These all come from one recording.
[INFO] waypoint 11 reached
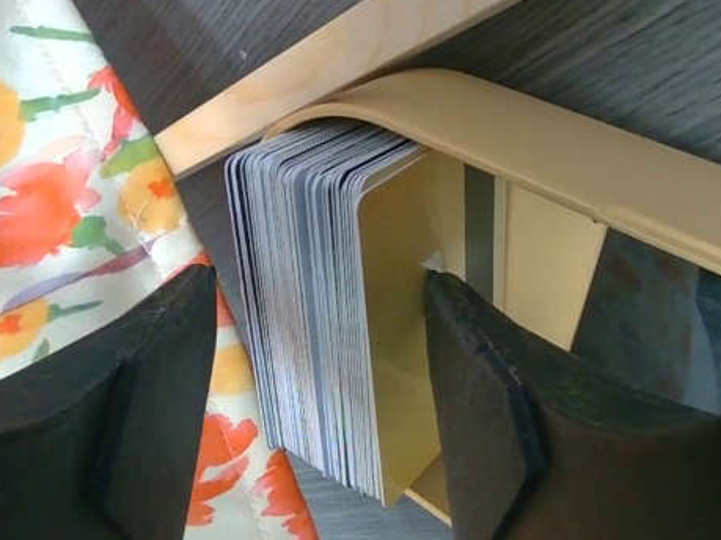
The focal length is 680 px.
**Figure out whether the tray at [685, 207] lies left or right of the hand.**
right

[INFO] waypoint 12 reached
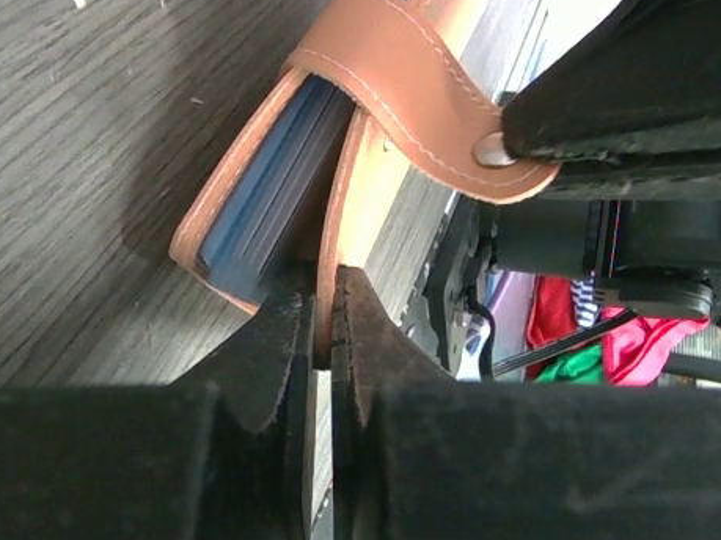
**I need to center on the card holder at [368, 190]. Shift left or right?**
right

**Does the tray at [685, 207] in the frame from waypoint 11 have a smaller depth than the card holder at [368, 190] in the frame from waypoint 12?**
yes

